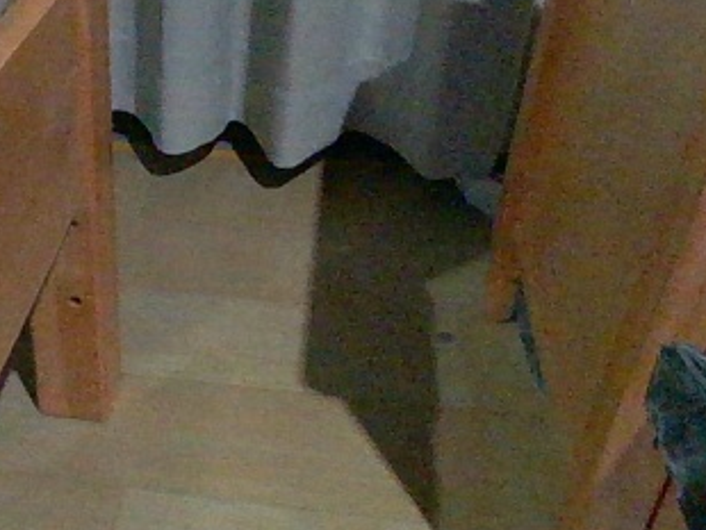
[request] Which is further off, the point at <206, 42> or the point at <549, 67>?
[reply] point at <206, 42>
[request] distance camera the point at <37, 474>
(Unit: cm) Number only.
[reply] 70.4
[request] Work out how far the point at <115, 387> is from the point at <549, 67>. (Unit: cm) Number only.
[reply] 43.9
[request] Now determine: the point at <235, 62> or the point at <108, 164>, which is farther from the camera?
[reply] point at <235, 62>
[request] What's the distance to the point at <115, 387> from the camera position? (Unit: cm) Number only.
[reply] 76.7
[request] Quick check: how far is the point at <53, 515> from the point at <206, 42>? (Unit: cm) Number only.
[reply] 52.4
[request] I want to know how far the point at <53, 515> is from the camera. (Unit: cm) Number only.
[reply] 67.7
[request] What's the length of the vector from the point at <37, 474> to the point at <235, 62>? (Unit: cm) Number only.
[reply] 52.0
